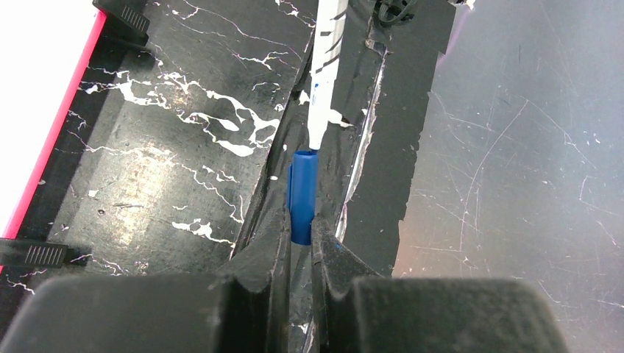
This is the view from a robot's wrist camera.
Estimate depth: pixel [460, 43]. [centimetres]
Somewhere near 33.2 centimetres.
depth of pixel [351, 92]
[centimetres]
The depth is 28.0 centimetres.
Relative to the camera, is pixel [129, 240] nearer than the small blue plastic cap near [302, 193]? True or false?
False
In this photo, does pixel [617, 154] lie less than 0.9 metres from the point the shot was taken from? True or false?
True
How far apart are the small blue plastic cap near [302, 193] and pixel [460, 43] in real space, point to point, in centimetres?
It comes to 29.5 centimetres.
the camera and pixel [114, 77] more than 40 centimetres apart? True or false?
False
